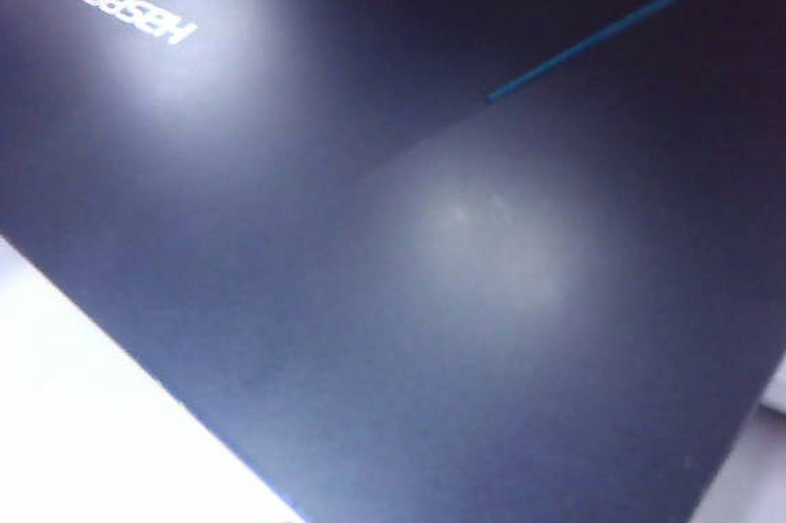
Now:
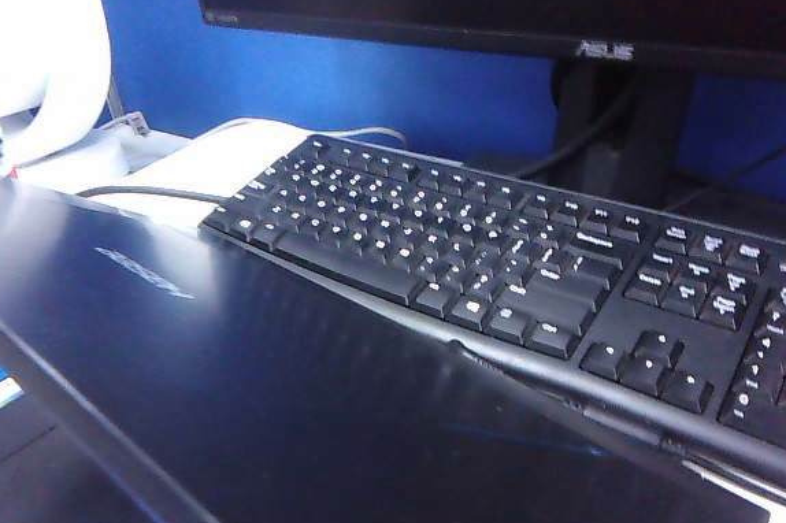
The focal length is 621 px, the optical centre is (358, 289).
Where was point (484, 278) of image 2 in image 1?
out of view
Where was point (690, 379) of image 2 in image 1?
out of view
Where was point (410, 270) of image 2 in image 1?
out of view
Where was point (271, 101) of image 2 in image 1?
out of view
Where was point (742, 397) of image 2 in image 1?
out of view
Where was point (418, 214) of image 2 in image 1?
out of view
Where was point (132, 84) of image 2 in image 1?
out of view
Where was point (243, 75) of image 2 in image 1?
out of view
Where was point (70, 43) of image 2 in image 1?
out of view
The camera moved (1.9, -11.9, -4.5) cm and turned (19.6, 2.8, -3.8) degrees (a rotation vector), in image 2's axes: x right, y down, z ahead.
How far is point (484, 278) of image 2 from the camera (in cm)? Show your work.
Same point in image 1: out of view, so can't triangulate
Estimated depth ≈ 37.1 cm
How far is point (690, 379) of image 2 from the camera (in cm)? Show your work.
Same point in image 1: out of view, so can't triangulate
Estimated depth ≈ 29.9 cm
